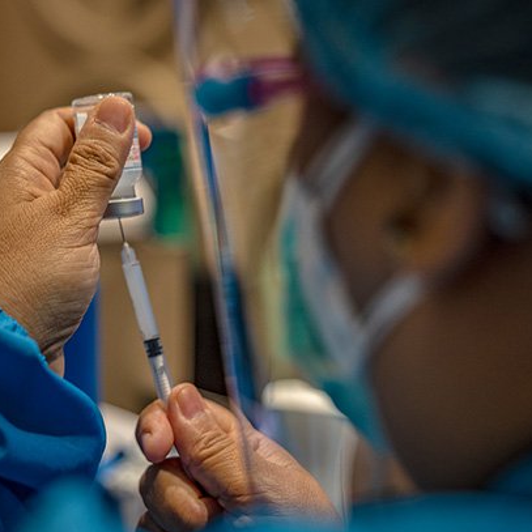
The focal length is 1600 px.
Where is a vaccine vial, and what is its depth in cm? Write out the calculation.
Position in the image: (131, 167)
Edges: (93, 96), (135, 216)
Apparent size = √((135 − 93)² + (216 − 96)²) = 127 px
True size ≈ 4.1 cm
Depth = focal length × true size ÷ apparent size = 1600 × 4.1 ÷ 127 = 51.7 cm
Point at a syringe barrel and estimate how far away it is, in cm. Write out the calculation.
Position in the image: (139, 293)
Edges: (124, 243), (152, 339)
Apparent size = √((152 − 124)² + (339 − 243)²) = 100 px
True size ≈ 3.4 cm
Depth = focal length × true size ÷ apparent size = 1600 × 3.4 ÷ 100 = 54.4 cm
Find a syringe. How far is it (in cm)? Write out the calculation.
Position in the image: (145, 319)
Edges: (119, 220), (166, 401)
Apparent size = √((166 − 119)² + (401 − 220)²) = 187 px
True size ≈ 6.4 cm
Depth = focal length × true size ÷ apparent size = 1600 × 6.4 ÷ 187 = 54.8 cm
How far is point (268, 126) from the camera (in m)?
0.45
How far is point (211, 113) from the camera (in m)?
0.46
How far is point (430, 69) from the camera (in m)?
0.39
